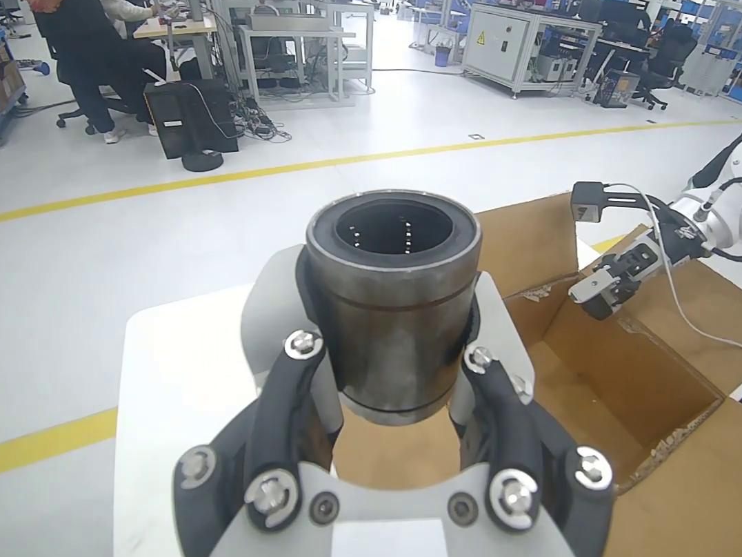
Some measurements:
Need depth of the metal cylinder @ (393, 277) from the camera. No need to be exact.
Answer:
Around 8 cm.
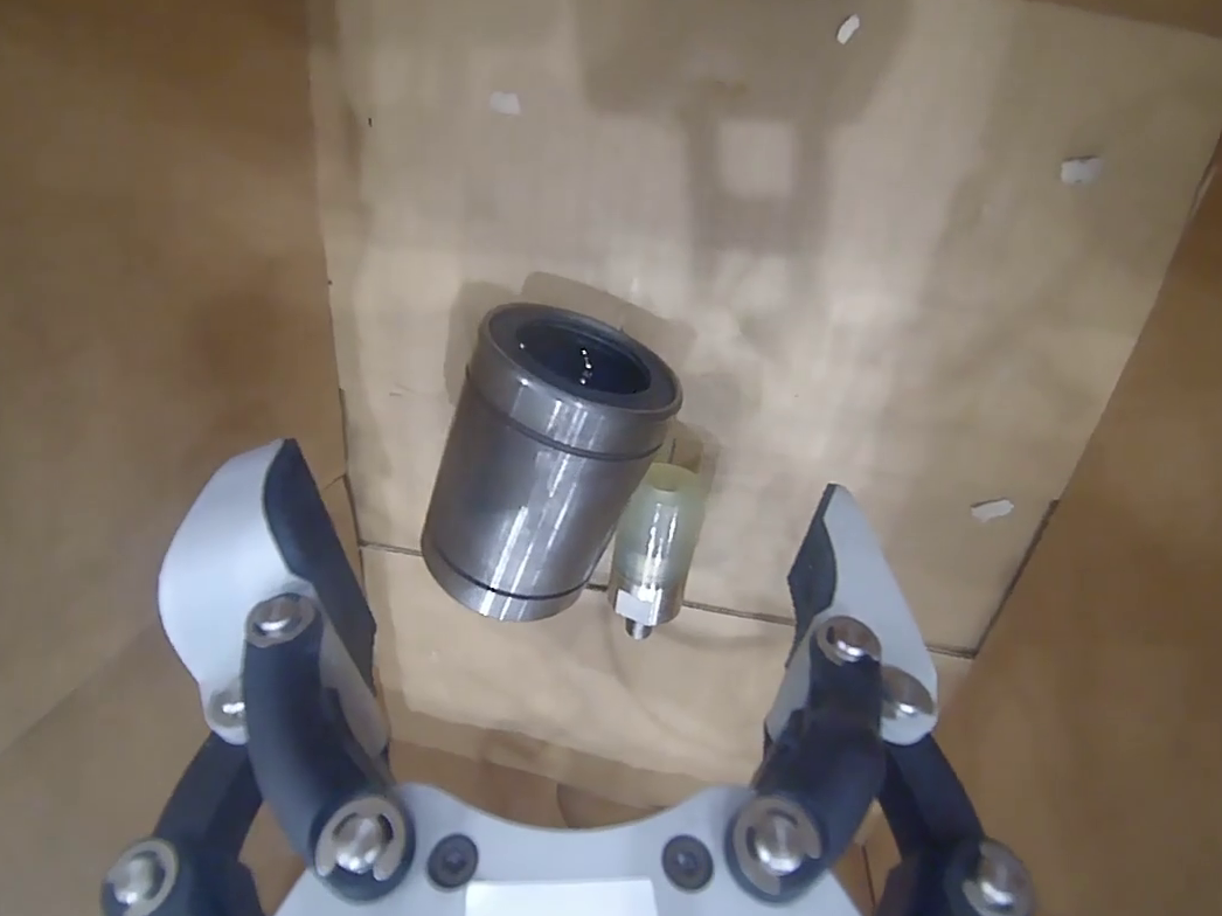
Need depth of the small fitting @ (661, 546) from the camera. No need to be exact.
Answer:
Around 17 cm.
